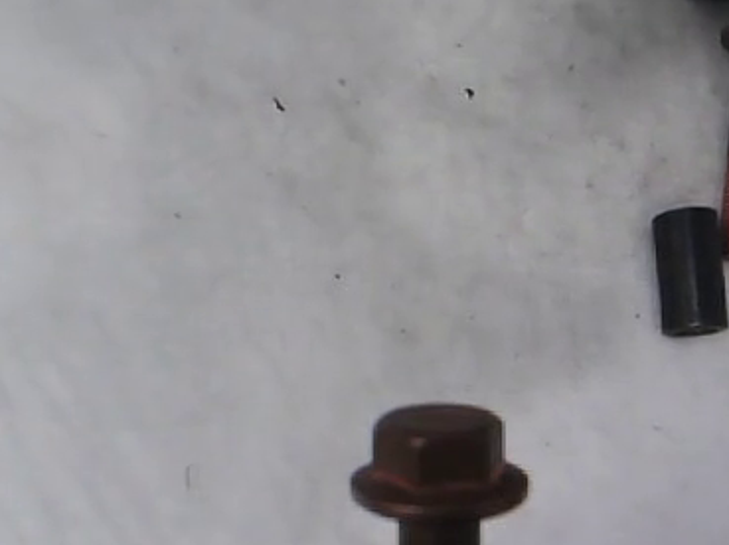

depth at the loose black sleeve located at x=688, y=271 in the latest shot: 264 mm
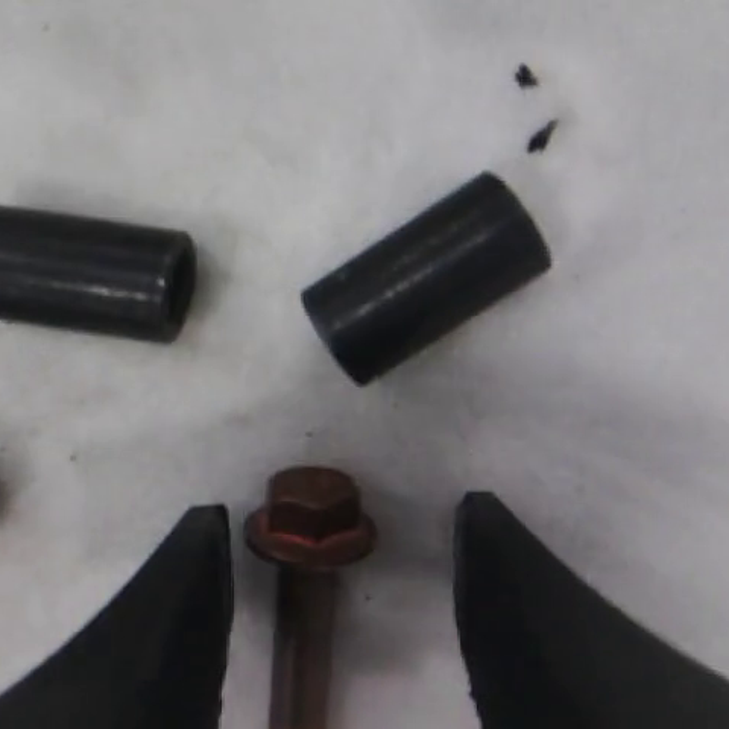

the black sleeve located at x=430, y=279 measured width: 17 mm
